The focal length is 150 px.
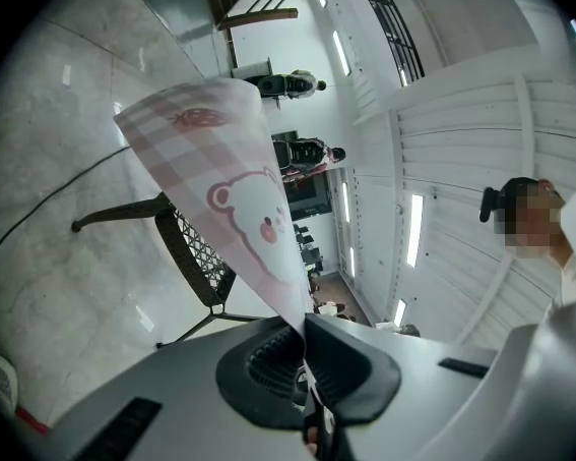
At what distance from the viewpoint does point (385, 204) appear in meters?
2.806

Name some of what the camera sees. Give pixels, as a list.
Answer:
- tablecloth (228, 205)

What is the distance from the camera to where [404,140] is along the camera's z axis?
6.209 ft

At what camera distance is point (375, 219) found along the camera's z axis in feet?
10.829

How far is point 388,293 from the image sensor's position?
3.182m

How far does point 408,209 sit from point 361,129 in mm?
1980

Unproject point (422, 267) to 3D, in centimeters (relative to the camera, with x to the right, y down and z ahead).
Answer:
(244.1, 64.2, 217.1)

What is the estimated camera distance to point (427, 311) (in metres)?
2.100

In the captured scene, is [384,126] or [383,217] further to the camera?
[383,217]

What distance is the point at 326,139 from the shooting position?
9.950 ft

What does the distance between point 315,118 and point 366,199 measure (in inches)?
85.94

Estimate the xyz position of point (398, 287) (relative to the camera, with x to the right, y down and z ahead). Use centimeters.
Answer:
(258.4, 131.7, 293.2)

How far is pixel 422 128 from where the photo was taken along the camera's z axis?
4.944ft

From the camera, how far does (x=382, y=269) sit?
11.308 feet

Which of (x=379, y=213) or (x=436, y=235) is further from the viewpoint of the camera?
(x=379, y=213)

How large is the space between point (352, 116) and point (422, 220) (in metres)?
2.610

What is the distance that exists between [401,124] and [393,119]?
0.502ft

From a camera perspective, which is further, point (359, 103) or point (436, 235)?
point (359, 103)
